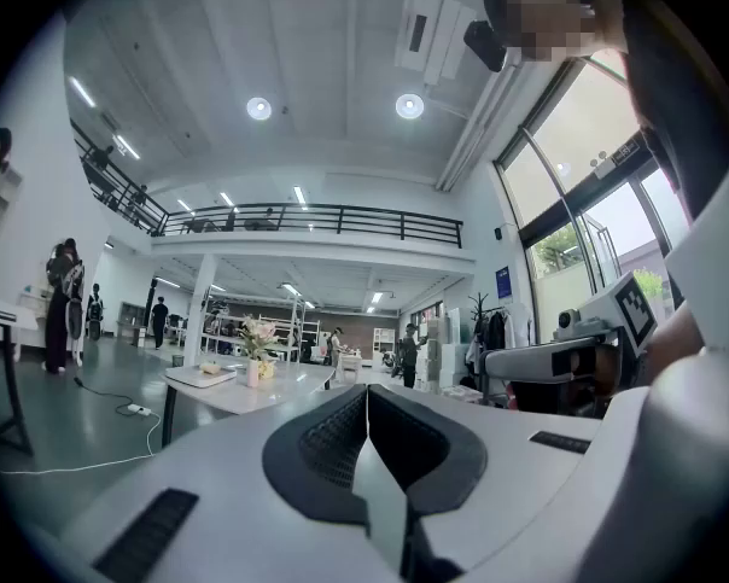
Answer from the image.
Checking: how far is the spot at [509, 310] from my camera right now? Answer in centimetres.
That's 198.0 centimetres.
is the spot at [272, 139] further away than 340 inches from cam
No
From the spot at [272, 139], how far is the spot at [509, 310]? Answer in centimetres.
Looks like 630.6 centimetres.
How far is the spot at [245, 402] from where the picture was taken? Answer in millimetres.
I'd estimate 493 millimetres.
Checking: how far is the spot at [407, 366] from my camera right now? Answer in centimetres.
Roughly 306.7 centimetres.
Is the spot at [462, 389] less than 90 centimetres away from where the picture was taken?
No
